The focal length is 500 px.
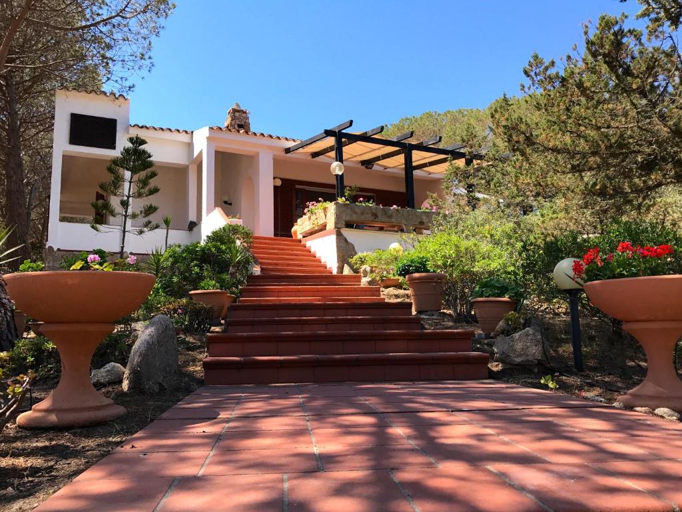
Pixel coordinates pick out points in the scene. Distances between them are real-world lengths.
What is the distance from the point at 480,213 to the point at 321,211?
337cm

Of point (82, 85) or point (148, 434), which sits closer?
point (148, 434)

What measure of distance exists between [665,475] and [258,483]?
1.44 m

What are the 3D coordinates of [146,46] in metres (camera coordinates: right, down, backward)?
(-4.03, -4.35, -10.32)

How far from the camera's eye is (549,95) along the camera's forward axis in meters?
6.14

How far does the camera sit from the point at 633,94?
566 centimetres

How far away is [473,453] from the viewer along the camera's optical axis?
2.09 metres

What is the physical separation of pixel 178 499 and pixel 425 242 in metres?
7.07

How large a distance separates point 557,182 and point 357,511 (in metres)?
6.13

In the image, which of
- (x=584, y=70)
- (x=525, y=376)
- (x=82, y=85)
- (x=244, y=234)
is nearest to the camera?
(x=525, y=376)

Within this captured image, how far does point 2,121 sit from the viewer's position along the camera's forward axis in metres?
13.0

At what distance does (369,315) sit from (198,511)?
209 inches

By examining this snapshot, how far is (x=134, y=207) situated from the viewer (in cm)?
1445

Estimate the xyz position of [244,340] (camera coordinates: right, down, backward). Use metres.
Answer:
(-1.03, 0.90, -5.29)

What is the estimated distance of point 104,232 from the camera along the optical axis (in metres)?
12.0

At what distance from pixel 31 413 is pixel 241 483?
1.86m

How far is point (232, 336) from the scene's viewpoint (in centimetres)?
525

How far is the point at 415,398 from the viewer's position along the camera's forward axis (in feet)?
11.8

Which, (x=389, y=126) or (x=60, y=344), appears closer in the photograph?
(x=60, y=344)

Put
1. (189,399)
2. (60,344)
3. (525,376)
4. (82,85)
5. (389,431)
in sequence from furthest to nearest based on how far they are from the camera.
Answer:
1. (82,85)
2. (525,376)
3. (189,399)
4. (60,344)
5. (389,431)

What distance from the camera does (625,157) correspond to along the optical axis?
612 centimetres

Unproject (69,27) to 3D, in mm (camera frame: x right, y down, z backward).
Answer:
(-4591, -3858, -8414)

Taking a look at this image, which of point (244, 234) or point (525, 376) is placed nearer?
point (525, 376)
